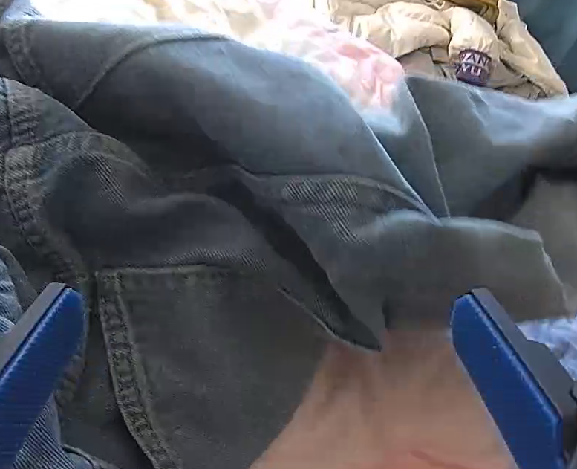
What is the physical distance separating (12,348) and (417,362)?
0.795 feet

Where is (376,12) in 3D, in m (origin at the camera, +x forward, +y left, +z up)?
(0.990, -0.221, 0.528)

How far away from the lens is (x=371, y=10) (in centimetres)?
97.8

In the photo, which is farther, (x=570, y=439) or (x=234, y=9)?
(x=234, y=9)

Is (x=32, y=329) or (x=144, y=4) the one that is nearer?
(x=32, y=329)

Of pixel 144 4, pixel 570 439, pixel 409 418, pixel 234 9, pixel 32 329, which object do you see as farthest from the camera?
pixel 234 9

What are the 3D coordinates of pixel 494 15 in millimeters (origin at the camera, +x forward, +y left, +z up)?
(1006, -553, 551)

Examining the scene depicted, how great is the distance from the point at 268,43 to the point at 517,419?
17.07 inches

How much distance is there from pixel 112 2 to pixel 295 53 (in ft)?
0.640

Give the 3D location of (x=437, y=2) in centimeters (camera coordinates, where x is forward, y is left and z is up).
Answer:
(106.7, -41.3, 60.9)

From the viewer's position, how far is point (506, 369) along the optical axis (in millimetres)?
86

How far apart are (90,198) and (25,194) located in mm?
24

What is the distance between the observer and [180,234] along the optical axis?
0.520ft

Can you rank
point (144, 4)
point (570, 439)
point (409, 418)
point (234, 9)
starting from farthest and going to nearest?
point (234, 9) → point (144, 4) → point (409, 418) → point (570, 439)

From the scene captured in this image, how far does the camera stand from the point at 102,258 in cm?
15.5

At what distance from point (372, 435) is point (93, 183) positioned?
0.602ft

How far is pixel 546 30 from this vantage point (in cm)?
133.5

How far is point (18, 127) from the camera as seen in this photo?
0.459 ft

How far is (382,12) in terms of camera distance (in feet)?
3.197

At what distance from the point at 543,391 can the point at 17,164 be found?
16.7 centimetres

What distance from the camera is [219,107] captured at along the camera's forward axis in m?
0.148

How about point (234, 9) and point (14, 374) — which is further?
point (234, 9)

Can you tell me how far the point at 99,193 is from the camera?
14.9cm
